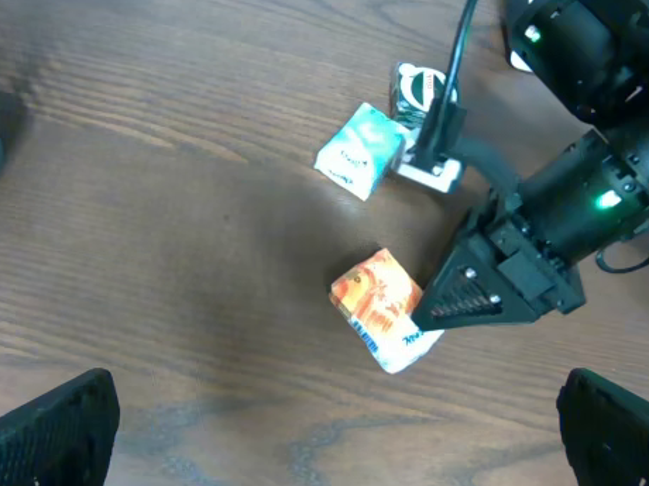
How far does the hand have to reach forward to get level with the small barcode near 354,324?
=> 0.189 m.
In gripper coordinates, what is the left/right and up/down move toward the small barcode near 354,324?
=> Right: 0.014 m, down: 0.125 m.
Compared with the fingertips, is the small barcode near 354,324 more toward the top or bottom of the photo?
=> Top.
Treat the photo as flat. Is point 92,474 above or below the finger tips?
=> Below.
